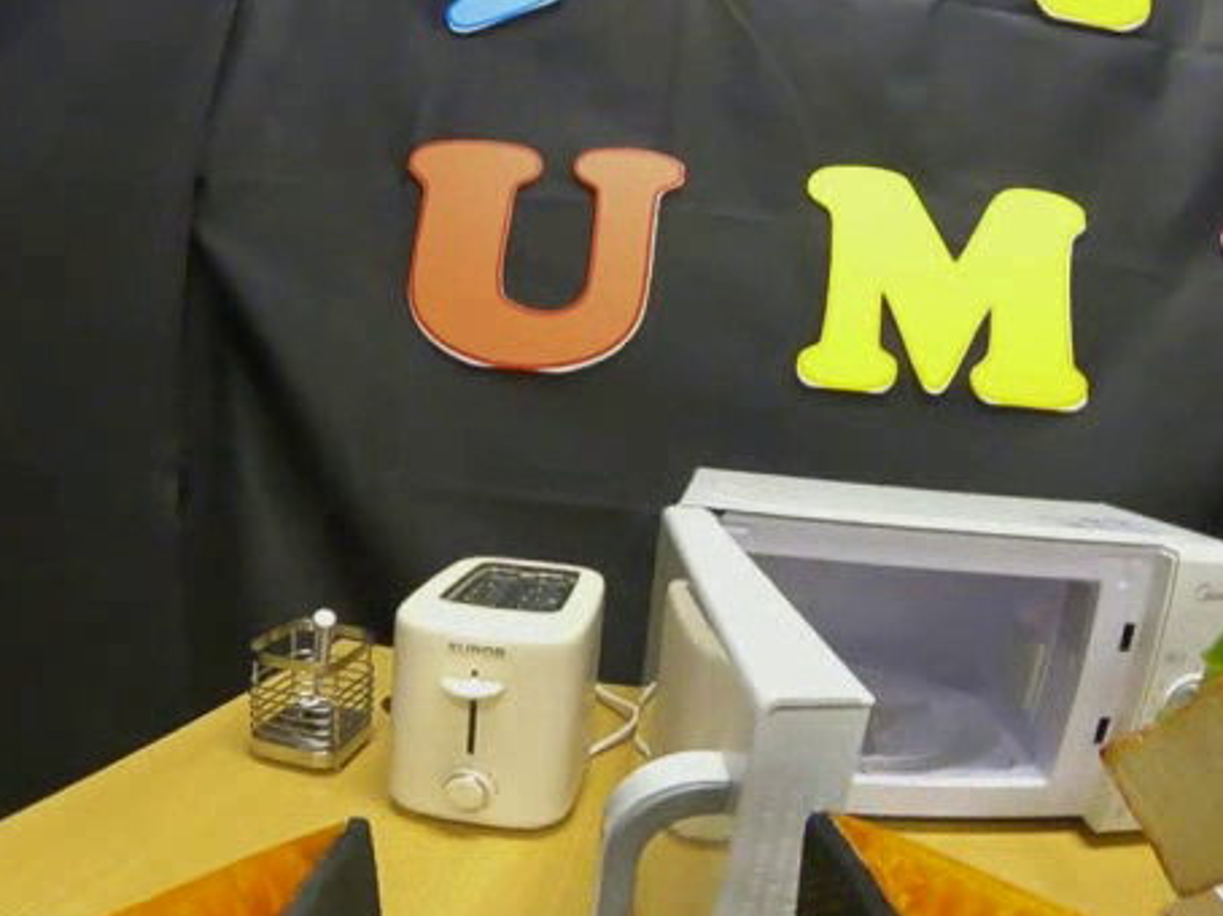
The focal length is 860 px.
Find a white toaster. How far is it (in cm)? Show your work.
Pixel: (499, 620)
Opposite edges: (393, 685), (595, 699)
Size in pixels = sqrt((595 - 393)^2 + (699 - 685)^2) = 202 px
Actual size: about 12.3 cm
Distance = focal length * actual size / size in pixels = 860 * 12.3 / 202 = 52.4 cm
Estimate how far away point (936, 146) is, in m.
0.869
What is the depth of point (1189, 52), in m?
0.806
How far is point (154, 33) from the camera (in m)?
0.759
